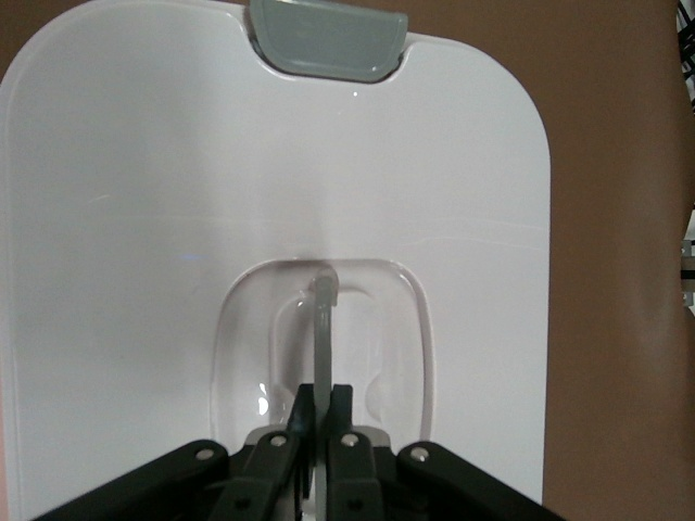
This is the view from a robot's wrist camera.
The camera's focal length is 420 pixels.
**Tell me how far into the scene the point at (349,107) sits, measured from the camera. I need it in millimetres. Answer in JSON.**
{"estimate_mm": 183}

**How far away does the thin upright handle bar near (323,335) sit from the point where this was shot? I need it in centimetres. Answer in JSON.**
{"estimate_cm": 14.9}

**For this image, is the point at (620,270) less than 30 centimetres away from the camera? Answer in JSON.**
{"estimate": false}

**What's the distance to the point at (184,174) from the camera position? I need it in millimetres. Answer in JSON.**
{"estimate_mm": 168}

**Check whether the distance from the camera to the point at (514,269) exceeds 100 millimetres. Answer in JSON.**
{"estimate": true}

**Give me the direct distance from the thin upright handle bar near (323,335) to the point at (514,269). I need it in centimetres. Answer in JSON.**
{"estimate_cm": 10.4}

